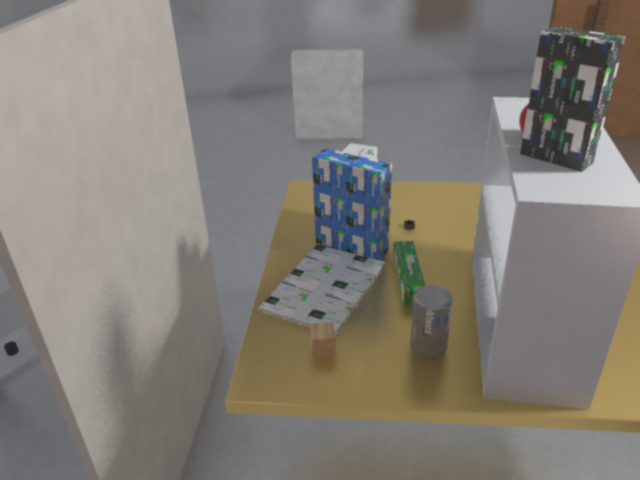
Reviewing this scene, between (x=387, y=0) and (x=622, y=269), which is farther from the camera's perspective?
(x=387, y=0)

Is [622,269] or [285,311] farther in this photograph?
[285,311]

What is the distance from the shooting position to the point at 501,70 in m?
4.525

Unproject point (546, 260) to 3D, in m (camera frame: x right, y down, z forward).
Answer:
(0.307, 0.028, 0.770)

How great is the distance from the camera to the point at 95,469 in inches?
41.76

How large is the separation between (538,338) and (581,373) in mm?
96

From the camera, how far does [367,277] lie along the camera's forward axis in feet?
3.930

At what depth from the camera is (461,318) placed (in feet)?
3.593

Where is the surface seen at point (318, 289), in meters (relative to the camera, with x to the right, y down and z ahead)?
(-0.003, 0.102, 1.169)

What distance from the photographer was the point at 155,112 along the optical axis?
1.317 metres

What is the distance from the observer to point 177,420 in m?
1.510

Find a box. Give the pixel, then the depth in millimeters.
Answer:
(407, 269), 1176 millimeters

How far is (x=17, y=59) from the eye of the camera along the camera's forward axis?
0.806 m

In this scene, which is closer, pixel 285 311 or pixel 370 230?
pixel 285 311

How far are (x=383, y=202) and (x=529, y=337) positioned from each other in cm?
45.2

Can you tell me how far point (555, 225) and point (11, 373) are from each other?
1814mm

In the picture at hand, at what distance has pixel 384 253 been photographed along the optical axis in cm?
127.9

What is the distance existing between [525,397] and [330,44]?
370.2 cm
